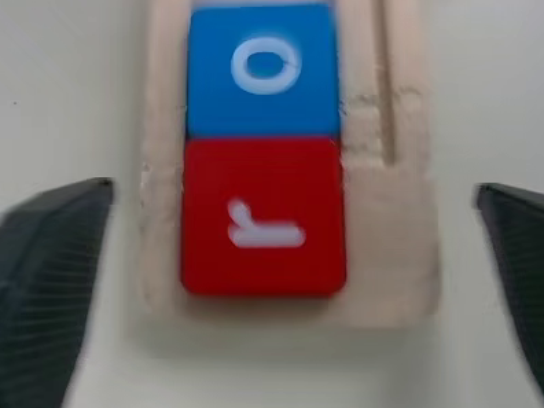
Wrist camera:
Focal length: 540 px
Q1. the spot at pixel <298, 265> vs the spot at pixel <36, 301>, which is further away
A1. The more distant is the spot at pixel <298, 265>.

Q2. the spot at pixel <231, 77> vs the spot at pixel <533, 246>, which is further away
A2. The more distant is the spot at pixel <231, 77>.

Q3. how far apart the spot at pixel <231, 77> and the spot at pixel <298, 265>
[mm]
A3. That's roughly 41 millimetres.

